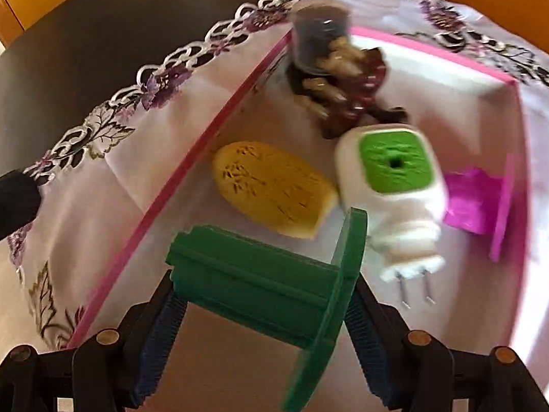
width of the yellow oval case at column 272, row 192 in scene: 4.2 centimetres
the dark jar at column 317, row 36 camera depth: 19.4 centimetres
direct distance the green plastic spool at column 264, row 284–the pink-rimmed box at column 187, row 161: 10.7 centimetres
